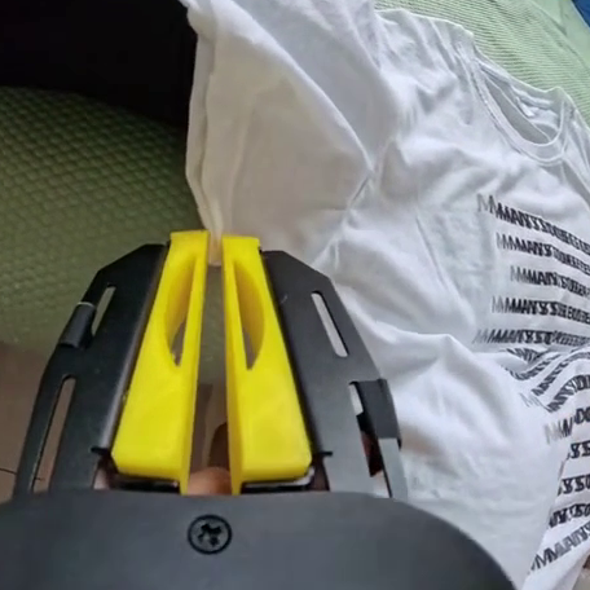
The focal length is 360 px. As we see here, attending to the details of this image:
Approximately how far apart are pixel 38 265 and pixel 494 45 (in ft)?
2.124

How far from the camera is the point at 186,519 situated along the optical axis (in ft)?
0.164

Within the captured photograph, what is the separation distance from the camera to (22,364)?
1.855ft

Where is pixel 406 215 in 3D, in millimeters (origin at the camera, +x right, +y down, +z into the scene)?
(91, -62, 283)

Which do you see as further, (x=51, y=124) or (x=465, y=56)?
(x=465, y=56)

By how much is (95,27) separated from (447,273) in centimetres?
30.3

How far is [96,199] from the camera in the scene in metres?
0.191

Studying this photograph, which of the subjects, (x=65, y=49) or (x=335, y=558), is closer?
(x=335, y=558)

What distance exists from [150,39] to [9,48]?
0.236 ft

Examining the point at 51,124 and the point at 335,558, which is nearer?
the point at 335,558

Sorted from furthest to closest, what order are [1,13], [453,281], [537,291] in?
[537,291] → [453,281] → [1,13]

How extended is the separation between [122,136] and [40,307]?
0.409 feet

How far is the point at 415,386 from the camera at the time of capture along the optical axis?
27.2cm

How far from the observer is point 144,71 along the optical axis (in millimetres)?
151

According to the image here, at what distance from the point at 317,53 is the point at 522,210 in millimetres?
296

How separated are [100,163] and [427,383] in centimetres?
28.1

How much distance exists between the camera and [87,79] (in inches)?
5.57

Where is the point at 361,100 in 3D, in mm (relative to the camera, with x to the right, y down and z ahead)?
(48, -125, 217)

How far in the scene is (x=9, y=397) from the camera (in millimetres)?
544

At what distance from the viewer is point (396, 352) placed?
0.890 ft

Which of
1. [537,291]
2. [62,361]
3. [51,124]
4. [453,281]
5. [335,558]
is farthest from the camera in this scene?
[537,291]

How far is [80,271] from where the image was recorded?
195mm

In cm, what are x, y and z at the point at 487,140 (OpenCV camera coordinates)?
(22.3, -16.4, 36.1)
